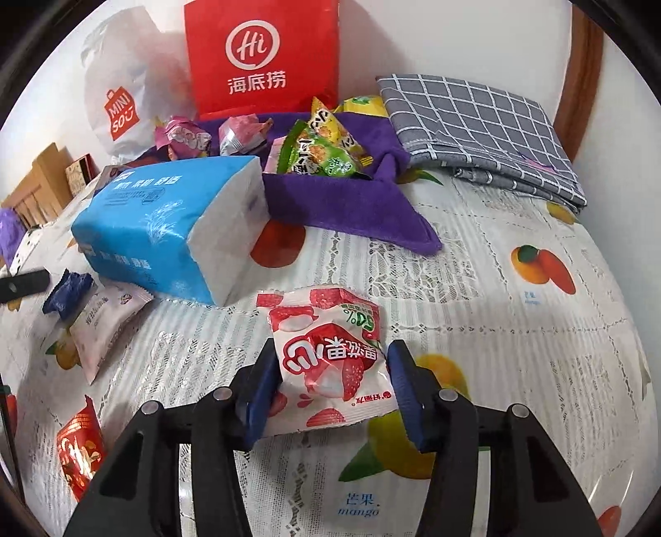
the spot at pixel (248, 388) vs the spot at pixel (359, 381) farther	the spot at pixel (359, 381)
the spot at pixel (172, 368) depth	0.112 meters
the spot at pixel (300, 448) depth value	0.092 meters
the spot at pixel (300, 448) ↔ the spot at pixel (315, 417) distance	0.019 meters
